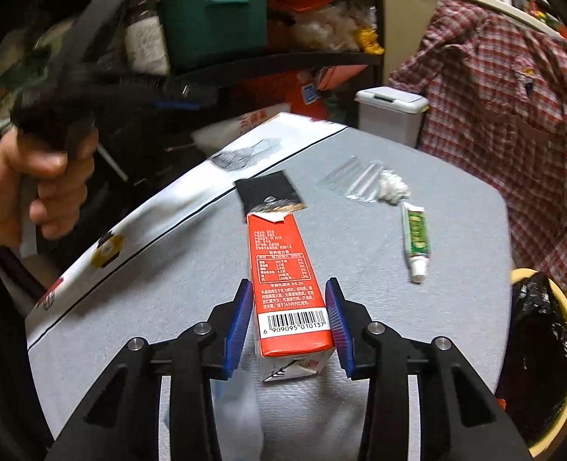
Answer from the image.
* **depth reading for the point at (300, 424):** 114 mm
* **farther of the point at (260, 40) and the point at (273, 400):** the point at (260, 40)
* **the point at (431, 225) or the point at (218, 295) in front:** the point at (218, 295)
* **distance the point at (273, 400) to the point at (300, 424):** 27 mm
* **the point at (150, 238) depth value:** 247 mm
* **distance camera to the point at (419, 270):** 179 mm
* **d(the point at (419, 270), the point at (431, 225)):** 83 mm
